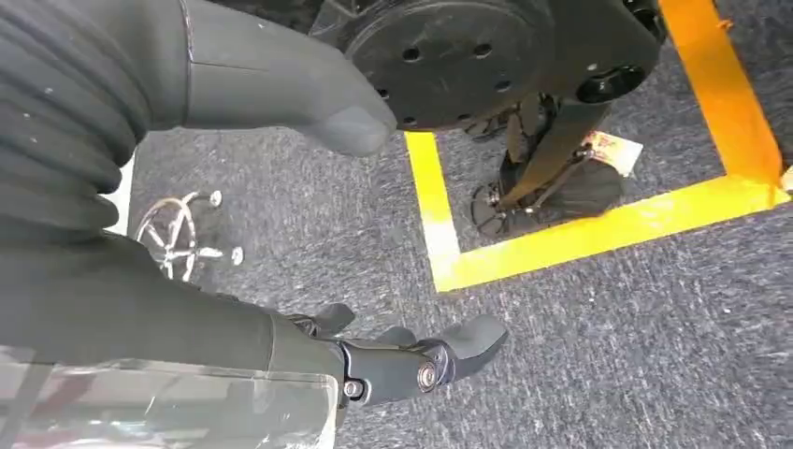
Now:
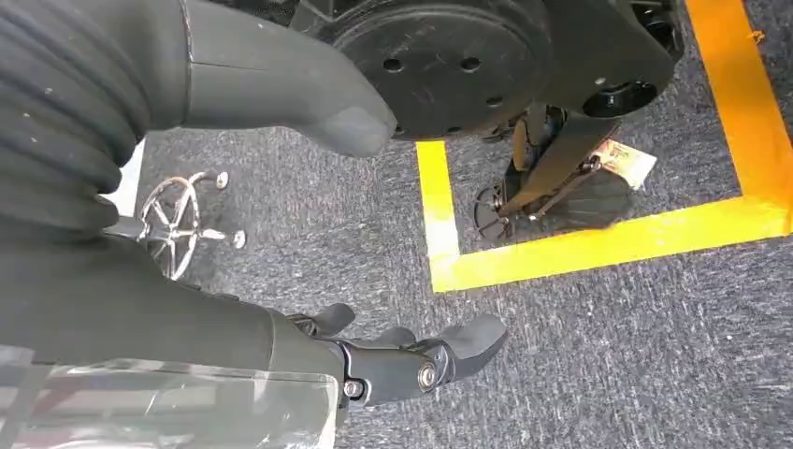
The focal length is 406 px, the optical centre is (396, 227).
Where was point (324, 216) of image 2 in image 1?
[321, 226]
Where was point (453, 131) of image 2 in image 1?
[463, 118]
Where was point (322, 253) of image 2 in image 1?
[322, 263]
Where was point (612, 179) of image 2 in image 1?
[603, 168]
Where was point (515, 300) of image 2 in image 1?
[518, 293]
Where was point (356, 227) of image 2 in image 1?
[355, 234]
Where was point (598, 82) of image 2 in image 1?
[590, 68]
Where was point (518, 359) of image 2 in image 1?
[526, 350]
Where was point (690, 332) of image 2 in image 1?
[690, 309]
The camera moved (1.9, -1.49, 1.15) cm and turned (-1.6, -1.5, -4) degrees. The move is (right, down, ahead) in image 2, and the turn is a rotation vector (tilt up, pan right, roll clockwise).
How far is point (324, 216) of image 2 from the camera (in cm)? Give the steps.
Match in image 1: (321, 226)
Lens distortion: small
With the camera's turn undone = (321, 226) rotated by (1.6, 1.5, 4) degrees = (333, 210)
Parallax in x = 333 - 324 = 9 px, too small to triangulate
Depth ≈ 93.8 cm
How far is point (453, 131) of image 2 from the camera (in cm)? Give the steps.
Match in image 1: (463, 118)
Lens distortion: small
With the camera's turn undone = (463, 118) rotated by (1.6, 1.5, 4) degrees = (482, 111)
Parallax in x = 482 - 453 = 29 px
Pixels from centre = 482 - 396 = 86 px
Depth = (focal length * move right - pixels from centre * move ahead) / parallax = (406 * 1.9 - 86 * 1.15) / 29 = (771.4 - 98.9) / 29 = 672.5 / 29 = 23.2 cm
